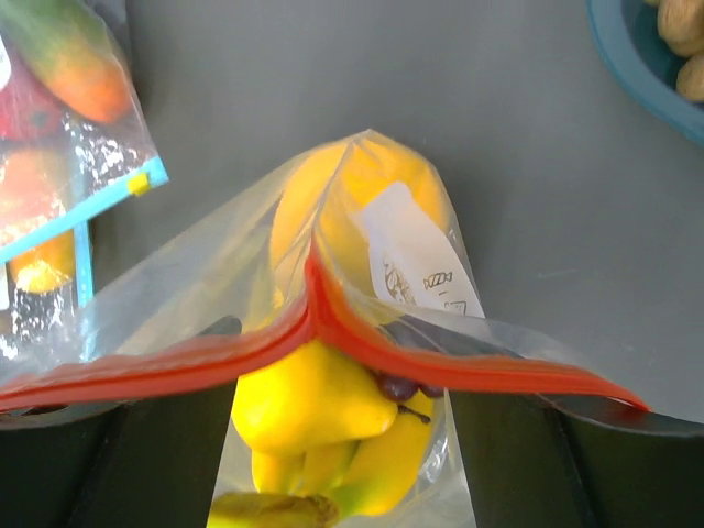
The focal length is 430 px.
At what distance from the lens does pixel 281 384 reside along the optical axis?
0.677ft

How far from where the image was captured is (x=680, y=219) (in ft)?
0.781

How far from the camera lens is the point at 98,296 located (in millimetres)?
359

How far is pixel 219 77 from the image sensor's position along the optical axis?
1.078 ft

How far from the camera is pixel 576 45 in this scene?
0.250 m

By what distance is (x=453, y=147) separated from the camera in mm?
276

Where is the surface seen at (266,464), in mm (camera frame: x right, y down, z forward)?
(-42, 97, 212)

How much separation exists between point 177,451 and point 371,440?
152 millimetres

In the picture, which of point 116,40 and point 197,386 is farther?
point 116,40

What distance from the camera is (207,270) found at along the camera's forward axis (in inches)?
13.32

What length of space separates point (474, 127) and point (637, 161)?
9.4 centimetres

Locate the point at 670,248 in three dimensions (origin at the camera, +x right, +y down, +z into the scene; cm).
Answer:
(18.0, -1.1, 24.0)

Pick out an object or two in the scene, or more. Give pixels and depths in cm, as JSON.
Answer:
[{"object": "blue-strip bag", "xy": [66, 165], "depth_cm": 28.6}, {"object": "zip-top bag", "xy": [209, 286], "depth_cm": 33.6}, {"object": "yellow fruit", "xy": [314, 405], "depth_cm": 20.6}]

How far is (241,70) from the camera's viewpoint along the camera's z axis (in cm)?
32.2

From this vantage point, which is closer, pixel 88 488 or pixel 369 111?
pixel 88 488

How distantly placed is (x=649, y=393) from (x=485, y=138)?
17.9 centimetres

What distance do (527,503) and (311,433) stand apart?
0.471 ft

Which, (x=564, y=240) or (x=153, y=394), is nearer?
(x=153, y=394)
